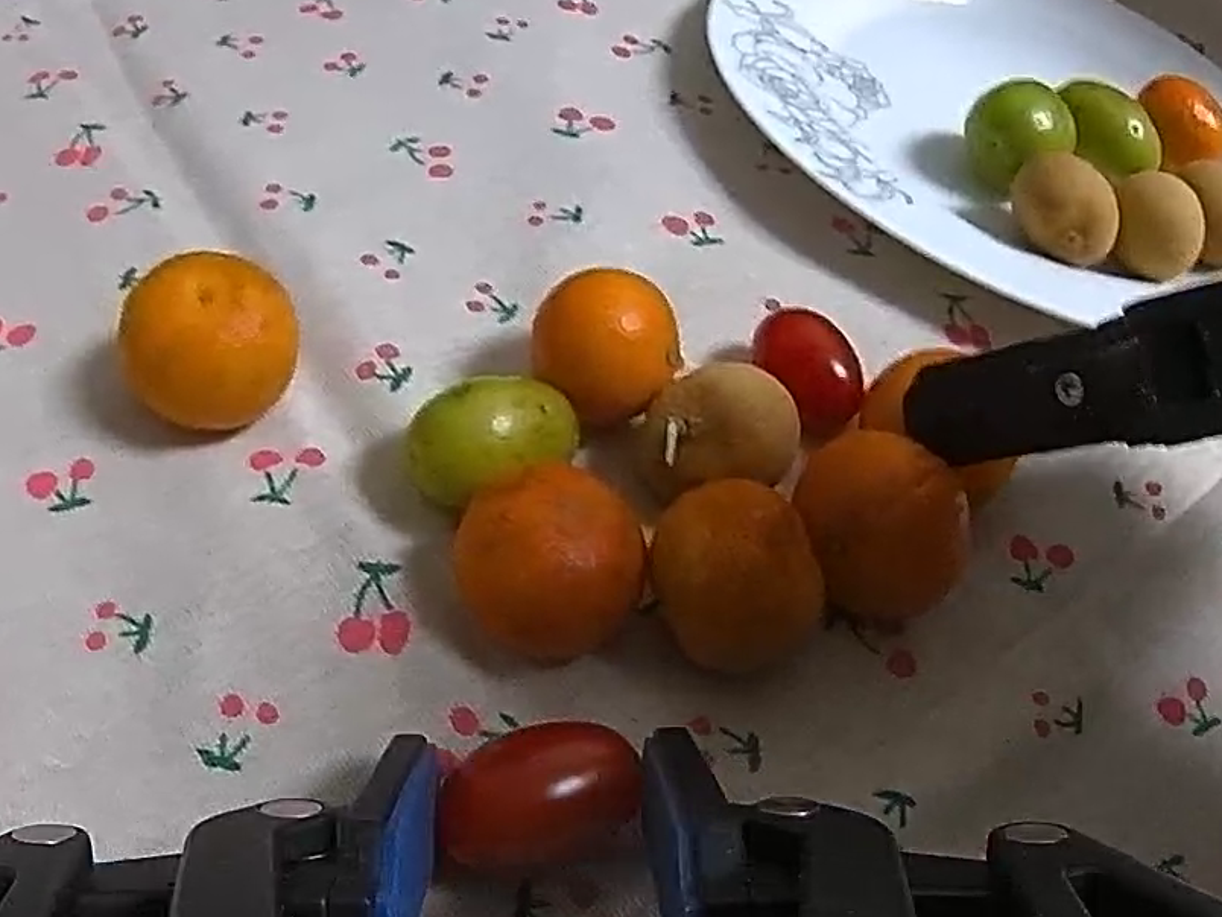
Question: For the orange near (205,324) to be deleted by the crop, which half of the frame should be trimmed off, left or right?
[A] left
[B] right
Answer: [A] left

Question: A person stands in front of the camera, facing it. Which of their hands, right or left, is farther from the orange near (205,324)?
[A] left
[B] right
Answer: [A] left

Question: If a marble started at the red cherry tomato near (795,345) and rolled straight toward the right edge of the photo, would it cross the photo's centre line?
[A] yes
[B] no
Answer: [B] no

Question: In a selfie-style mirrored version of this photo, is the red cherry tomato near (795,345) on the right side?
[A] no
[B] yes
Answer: [A] no

